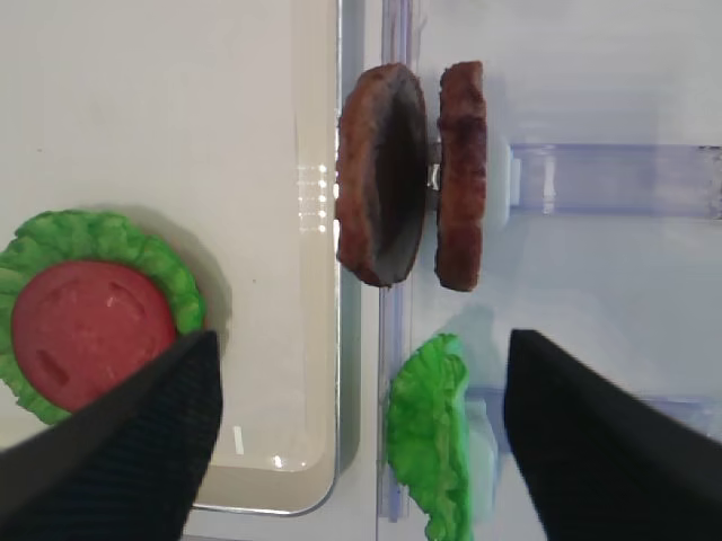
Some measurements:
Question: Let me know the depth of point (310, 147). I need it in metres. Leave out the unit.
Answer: 0.279

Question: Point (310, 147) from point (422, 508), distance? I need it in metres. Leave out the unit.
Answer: 0.196

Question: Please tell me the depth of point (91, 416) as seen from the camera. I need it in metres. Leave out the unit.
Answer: 0.082

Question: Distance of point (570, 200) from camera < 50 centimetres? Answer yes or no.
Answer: Yes

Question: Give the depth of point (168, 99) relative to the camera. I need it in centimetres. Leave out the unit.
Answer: 28.4

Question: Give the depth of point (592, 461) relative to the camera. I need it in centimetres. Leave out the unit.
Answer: 8.2

